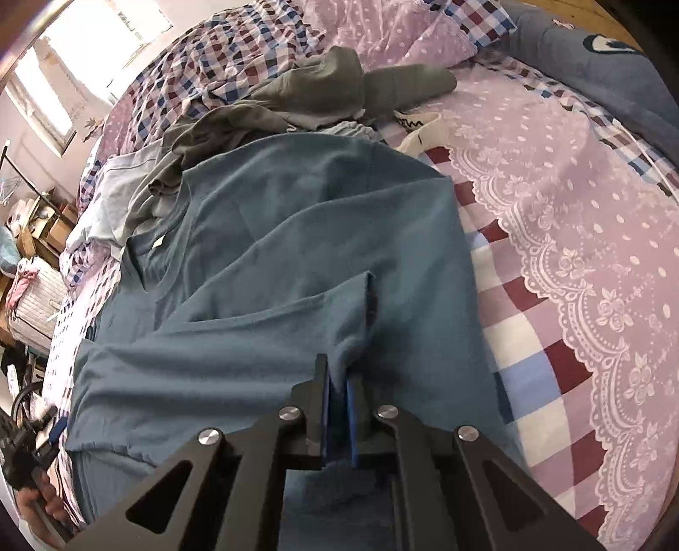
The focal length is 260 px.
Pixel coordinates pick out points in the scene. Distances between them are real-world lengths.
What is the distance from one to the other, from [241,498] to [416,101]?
33.9 centimetres

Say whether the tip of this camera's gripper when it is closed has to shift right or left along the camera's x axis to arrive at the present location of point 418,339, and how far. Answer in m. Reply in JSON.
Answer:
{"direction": "right", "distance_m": 0.034}

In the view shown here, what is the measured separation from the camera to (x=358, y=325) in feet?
0.372

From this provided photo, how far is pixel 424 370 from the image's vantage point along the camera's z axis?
10.1 centimetres

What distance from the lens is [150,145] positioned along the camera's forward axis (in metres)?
0.411

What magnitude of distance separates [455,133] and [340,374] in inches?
9.08

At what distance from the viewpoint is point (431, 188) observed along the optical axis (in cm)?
15.6

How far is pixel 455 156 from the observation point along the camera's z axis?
17.9 centimetres

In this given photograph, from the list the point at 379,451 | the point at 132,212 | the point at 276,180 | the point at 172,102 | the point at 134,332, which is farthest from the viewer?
the point at 172,102

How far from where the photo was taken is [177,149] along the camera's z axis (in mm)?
248

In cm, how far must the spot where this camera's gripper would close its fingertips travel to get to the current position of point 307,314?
3.0

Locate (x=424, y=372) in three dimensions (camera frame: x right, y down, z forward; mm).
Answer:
(37, 32, 101)

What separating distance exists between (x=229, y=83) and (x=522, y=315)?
0.590 metres

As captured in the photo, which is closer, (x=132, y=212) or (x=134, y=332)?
(x=134, y=332)

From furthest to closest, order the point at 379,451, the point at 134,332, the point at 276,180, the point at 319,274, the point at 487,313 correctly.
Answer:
the point at 134,332, the point at 276,180, the point at 319,274, the point at 487,313, the point at 379,451

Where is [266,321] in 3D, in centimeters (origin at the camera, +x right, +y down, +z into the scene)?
(-3.8, 1.5, 14.0)

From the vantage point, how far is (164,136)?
35.6 centimetres

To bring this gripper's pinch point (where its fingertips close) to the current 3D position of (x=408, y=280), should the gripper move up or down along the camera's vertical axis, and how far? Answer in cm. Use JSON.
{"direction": "up", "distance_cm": 4.3}

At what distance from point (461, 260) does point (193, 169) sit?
239mm

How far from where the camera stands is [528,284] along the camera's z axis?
0.113 m

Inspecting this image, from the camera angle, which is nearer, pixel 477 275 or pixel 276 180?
pixel 477 275

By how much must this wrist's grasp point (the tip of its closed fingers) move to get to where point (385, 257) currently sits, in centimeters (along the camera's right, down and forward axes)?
(2.7, -5.7, 1.2)

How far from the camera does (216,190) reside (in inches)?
7.49

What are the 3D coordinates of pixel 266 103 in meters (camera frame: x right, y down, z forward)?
(-0.085, -0.237, 0.251)

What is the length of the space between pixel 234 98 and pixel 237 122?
24.6cm

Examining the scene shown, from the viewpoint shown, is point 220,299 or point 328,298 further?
point 220,299

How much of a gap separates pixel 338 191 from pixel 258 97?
0.786 feet
